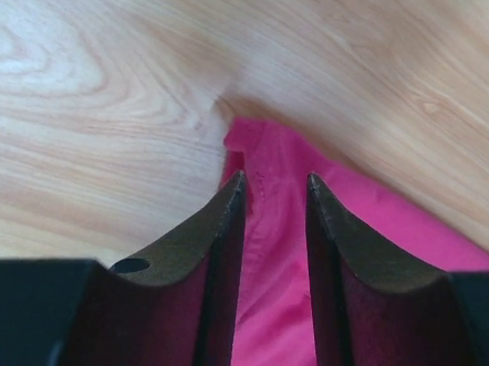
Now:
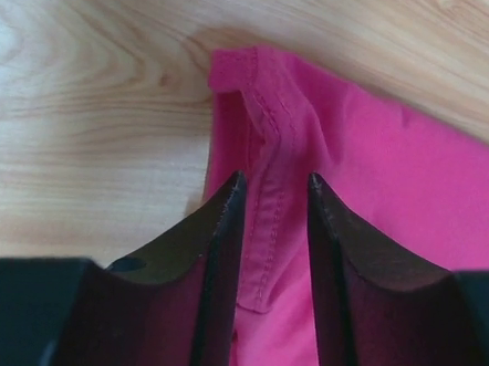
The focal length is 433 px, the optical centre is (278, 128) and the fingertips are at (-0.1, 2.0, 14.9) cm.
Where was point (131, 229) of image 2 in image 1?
[147, 231]
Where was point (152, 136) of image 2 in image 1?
[181, 165]
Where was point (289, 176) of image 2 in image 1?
[272, 229]
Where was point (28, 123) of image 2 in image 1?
[95, 138]
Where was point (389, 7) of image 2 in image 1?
[384, 104]
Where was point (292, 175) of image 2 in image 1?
[275, 228]
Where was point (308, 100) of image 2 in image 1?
[293, 171]
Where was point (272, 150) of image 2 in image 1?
[259, 208]
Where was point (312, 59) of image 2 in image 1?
[316, 133]
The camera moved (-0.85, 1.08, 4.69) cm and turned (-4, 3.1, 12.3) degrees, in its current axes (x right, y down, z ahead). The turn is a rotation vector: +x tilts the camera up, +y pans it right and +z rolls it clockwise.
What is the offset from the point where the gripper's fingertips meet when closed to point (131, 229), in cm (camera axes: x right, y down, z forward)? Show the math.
Same point in image 1: (147, 231)
Lens distortion: small, but the shift is too small to rely on once the turn is undone
Depth ≈ 16.4 cm
Right of the camera = (x - centre x) * depth / focal length = (131 - 278) * 16.4 / 433 = -5.6 cm
Down from the camera = (y - centre y) * depth / focal length = (229 - 128) * 16.4 / 433 = 3.8 cm
Offset = (right, down, depth) - fingertips = (-5.6, 3.8, 16.4) - (-0.1, 2.0, 14.9) = (-5.5, 1.8, 1.5) cm
If I closed now, would that point be between the fingertips? no
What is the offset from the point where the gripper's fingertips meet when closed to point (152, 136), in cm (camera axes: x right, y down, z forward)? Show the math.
Same point in image 1: (181, 165)
Lens distortion: small
Corrected for the turn = (181, 165) rotated by (4, -3.1, -12.3) degrees = (164, 158)
Shift in y = 158 - 136 = 22 px
Pixels from centre = 158 - 128 = 30 px
Depth = (focal length * move down - pixels from centre * move ahead) / shift = (433 * 1.08 - 30 * 4.69) / 22 = (467.64 - 140.7) / 22 = 326.94 / 22 = 14.9 cm
Right of the camera = (x - centre x) * depth / focal length = (152 - 278) * 14.9 / 433 = -4.3 cm
Down from the camera = (y - centre y) * depth / focal length = (136 - 128) * 14.9 / 433 = 0.3 cm
Offset = (right, down, depth) - fingertips = (-4.3, 0.3, 14.9) - (-0.1, 2.0, 14.9) = (-4.2, -1.7, 0.0) cm
If I closed now, would that point be between the fingertips? maybe
